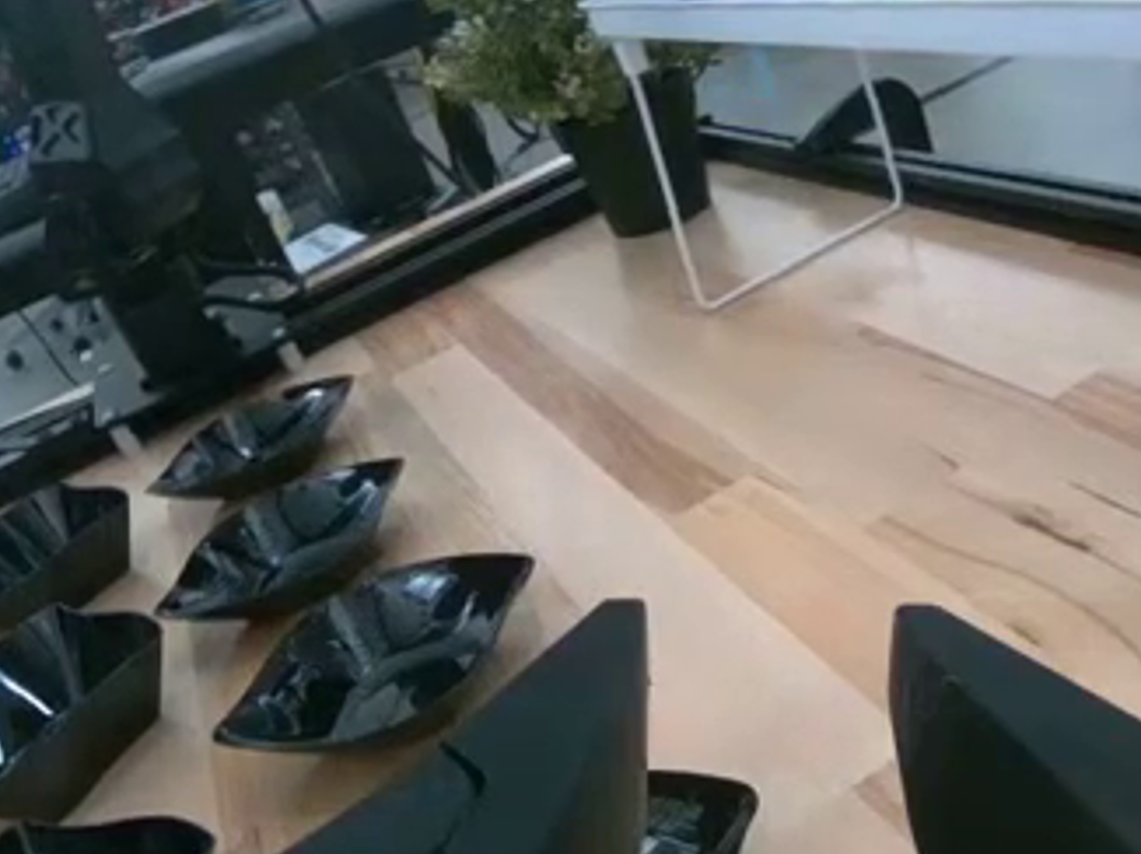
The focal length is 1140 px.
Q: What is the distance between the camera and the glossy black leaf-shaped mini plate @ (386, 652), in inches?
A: 14.2 inches
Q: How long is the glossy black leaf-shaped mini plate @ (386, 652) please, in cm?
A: 9.6 centimeters
